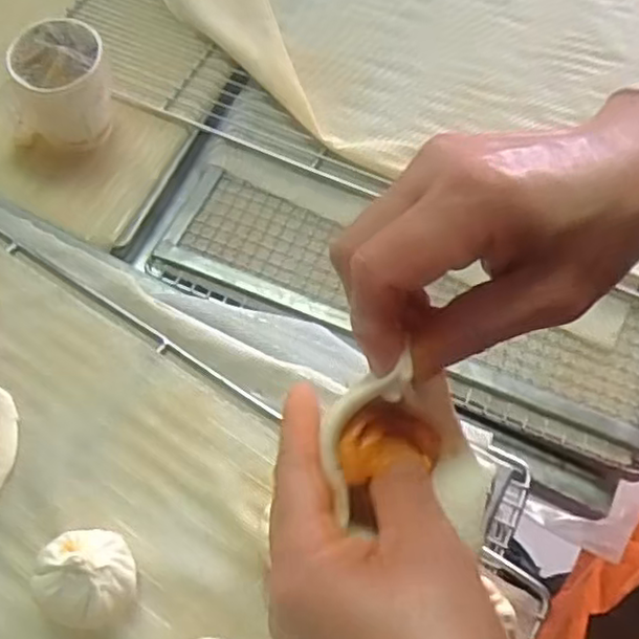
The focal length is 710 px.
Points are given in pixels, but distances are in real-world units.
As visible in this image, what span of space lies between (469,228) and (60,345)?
0.357m

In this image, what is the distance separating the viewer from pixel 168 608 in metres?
0.410

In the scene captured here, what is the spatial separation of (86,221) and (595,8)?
1.713 feet

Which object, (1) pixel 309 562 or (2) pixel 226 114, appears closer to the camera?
(1) pixel 309 562

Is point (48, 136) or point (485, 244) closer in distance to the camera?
point (485, 244)

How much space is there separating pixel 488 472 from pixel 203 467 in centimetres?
18.5

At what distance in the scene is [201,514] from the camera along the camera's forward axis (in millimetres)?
434

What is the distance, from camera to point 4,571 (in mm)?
422

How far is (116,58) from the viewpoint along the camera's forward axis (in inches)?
24.87

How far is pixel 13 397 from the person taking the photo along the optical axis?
18.49 inches

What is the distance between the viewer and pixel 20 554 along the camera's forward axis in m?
0.426

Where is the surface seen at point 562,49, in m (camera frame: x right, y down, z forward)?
(0.225, -0.250, 0.654)

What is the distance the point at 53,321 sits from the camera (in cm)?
49.7

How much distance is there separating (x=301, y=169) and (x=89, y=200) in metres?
0.175

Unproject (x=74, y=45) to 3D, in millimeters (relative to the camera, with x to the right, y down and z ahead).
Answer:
(-191, -214, 541)

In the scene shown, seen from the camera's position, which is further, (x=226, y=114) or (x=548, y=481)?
(x=226, y=114)

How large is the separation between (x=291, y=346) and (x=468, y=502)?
262 mm

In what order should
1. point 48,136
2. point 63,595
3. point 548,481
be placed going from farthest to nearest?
point 48,136 → point 548,481 → point 63,595

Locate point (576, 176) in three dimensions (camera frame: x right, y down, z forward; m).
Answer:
(0.081, -0.045, 0.223)

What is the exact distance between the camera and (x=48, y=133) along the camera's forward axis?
1.849ft

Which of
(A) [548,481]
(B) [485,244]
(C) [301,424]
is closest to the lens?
(B) [485,244]

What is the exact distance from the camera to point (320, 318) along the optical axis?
1.744ft

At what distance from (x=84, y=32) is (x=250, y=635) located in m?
0.455
